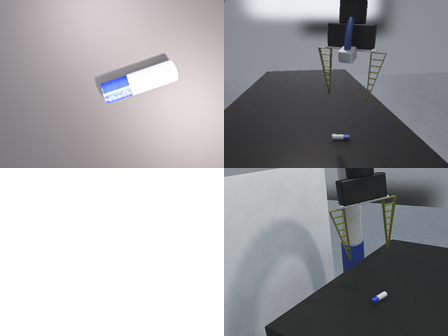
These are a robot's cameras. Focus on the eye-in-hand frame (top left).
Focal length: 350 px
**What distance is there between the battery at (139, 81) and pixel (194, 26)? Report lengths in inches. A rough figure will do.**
about 2 in

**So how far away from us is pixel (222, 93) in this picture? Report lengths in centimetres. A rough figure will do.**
about 25 cm

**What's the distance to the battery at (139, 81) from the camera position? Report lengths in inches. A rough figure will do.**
about 9 in

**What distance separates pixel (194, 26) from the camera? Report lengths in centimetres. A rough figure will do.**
about 24 cm

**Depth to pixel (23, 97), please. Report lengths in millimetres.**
about 243 mm

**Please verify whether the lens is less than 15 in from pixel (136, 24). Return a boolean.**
true

